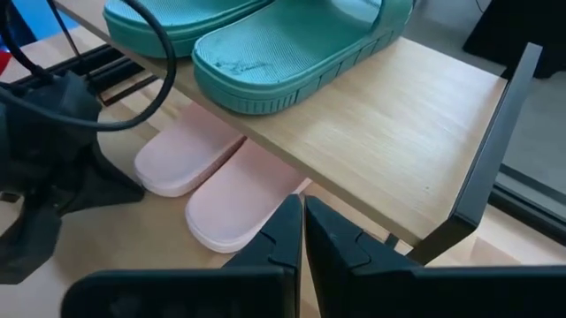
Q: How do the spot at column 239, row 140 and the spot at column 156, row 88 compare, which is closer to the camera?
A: spot at column 239, row 140
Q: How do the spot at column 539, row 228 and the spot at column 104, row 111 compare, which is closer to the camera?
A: spot at column 539, row 228
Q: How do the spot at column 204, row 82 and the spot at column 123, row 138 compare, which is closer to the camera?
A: spot at column 204, row 82
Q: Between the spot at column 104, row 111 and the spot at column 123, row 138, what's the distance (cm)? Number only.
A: 6.3
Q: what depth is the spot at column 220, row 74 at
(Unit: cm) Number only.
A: 18.6
